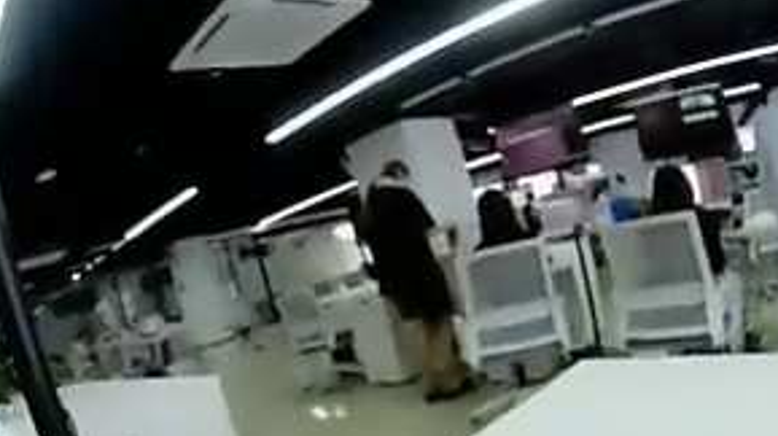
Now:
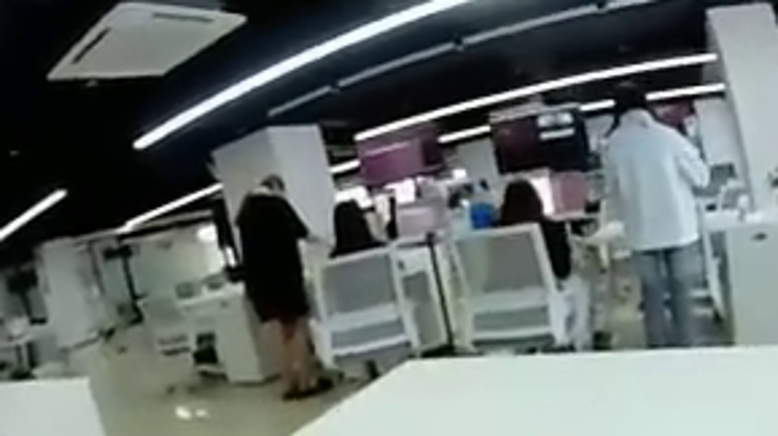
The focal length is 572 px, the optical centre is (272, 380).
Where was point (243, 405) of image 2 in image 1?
[383, 406]
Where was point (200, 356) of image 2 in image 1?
[338, 355]
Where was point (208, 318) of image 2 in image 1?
[347, 316]
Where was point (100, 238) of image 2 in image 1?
[235, 236]
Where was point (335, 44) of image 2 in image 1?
[463, 29]
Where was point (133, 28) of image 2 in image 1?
[253, 13]
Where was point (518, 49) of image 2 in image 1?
[646, 32]
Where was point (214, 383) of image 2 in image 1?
[352, 383]
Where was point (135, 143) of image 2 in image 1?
[267, 138]
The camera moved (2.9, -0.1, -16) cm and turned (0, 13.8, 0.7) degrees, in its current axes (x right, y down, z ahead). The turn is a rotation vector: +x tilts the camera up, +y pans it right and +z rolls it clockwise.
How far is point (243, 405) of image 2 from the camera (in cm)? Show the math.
Match in image 1: (383, 406)
Lens distortion: small
Without the rotation = (383, 406) rotated by (0, -13.8, -0.7) degrees = (244, 405)
Parallax in x = 244 - 243 = 1 px, too small to triangulate
Depth by eye ≈ 413.1 cm
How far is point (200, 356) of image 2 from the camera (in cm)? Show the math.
Match in image 1: (338, 355)
Lens distortion: small
Without the rotation = (338, 355) rotated by (0, -13.8, -0.7) degrees = (199, 355)
Parallax in x = 199 - 200 = -1 px, too small to triangulate
Depth by eye ≈ 478.8 cm
